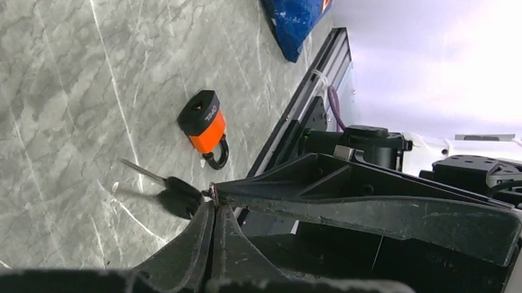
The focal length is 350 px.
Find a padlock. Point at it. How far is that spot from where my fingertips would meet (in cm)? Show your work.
Where the fingertips would meet: pixel (218, 212), depth ≈ 14.9 cm
Padlock: pixel (200, 120), depth ≈ 30.9 cm
Ahead = object depth - fingertip depth = 30.9 - 14.9 = 16.0 cm
Right of the fingertips ≈ -2.2 cm
Down from the fingertips ≈ -6.1 cm
Distance = sqrt(ahead^2 + right^2 + down^2) = sqrt(16.0^2 + (-2.2)^2 + (-6.1)^2) = 17.3 cm
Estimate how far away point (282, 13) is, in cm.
41.4
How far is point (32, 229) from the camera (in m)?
0.218
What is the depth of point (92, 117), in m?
0.245
